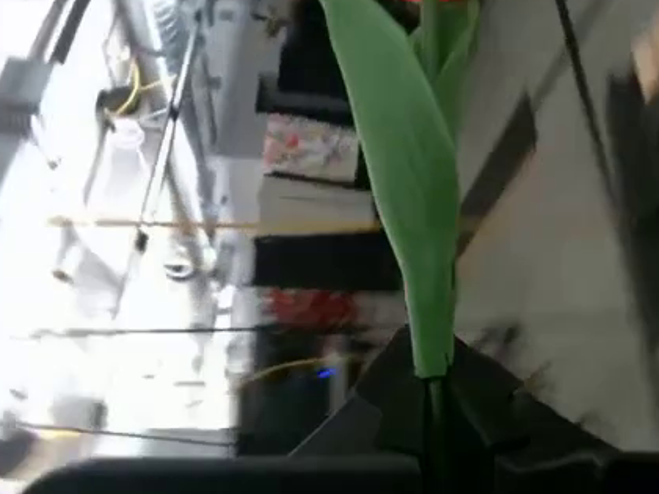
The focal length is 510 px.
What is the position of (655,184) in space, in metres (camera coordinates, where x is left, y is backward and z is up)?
(-0.439, -0.643, 0.085)

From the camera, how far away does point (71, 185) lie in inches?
140.24

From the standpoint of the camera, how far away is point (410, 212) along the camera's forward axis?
0.09 meters

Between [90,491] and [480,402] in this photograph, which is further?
[480,402]

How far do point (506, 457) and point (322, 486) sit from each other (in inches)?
1.37

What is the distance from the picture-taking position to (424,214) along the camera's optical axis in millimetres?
88

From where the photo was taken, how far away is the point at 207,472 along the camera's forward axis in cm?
3.6

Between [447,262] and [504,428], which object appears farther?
[447,262]

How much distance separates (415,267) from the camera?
8.8 centimetres

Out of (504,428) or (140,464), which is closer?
(140,464)

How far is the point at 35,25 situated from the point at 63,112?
530mm

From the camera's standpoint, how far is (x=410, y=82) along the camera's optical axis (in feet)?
0.31

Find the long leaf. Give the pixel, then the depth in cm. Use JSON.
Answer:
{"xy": [404, 165], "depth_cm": 9.2}

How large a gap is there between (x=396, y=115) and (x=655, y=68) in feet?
2.31

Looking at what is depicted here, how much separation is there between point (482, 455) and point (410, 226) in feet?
0.13

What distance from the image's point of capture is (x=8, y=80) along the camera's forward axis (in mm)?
3233

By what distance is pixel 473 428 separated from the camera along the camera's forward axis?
7.2 centimetres

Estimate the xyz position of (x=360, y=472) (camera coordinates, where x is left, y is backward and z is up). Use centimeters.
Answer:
(-0.2, -3.4, -1.6)
